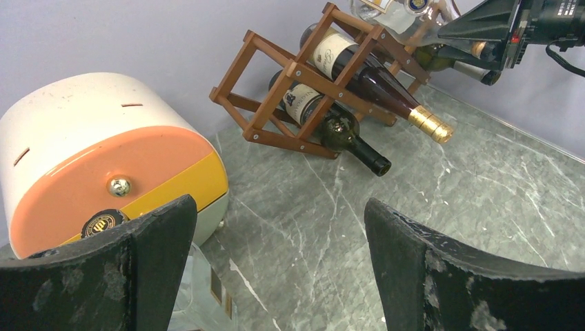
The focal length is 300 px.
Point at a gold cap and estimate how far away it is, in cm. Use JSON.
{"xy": [423, 120], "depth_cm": 43.5}
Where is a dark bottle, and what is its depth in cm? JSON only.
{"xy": [336, 131], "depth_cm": 49.8}
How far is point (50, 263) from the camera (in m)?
0.063
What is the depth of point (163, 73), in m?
0.515
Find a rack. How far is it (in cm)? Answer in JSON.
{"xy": [372, 37], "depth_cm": 43.7}
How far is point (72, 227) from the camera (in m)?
0.297
